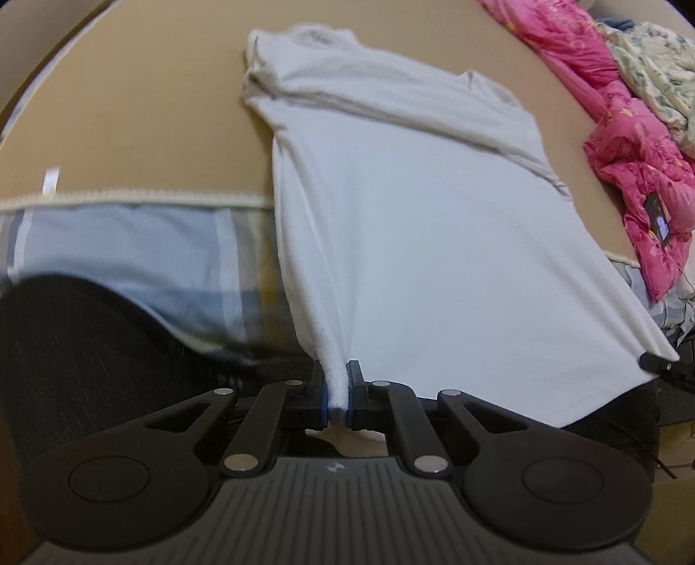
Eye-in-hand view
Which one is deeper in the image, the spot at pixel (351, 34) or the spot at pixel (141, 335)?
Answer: It would be the spot at pixel (351, 34).
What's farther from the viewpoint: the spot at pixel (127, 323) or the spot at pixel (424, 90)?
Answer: I think the spot at pixel (424, 90).
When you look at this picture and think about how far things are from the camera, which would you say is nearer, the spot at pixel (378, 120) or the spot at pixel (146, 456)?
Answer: The spot at pixel (146, 456), by the look of it.
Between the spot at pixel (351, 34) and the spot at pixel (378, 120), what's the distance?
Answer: I get 25.8 cm.
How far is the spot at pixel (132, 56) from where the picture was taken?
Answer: Depth: 33.0 cm.
